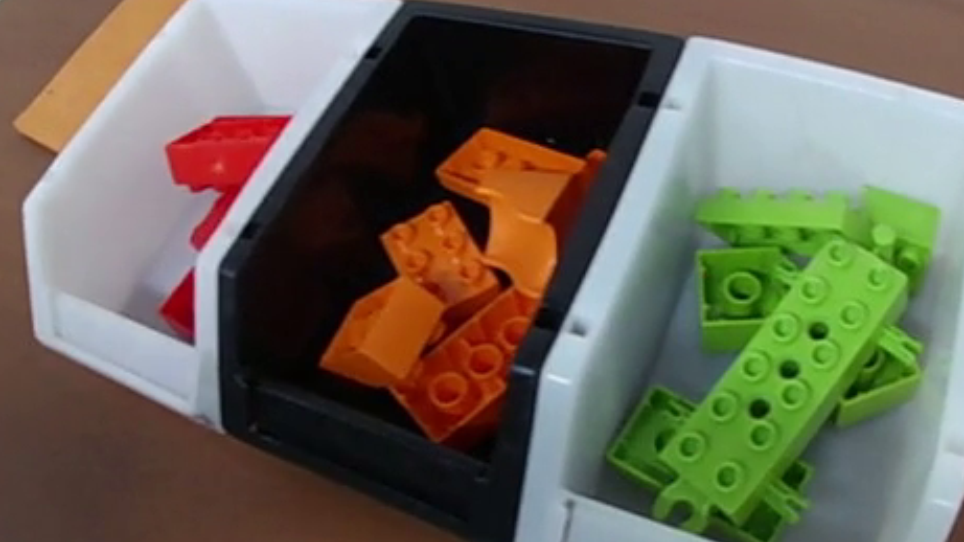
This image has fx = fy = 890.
A ruler laid along the black bin @ x=452, y=72 would read about 7.2 inches.
Weighing the lime green lego @ x=799, y=363 against the red lego @ x=220, y=151 for camera distance, the nearer is the lime green lego.
Taking depth into account, the black bin @ x=452, y=72 and the red lego @ x=220, y=151 are 4.1 inches apart.
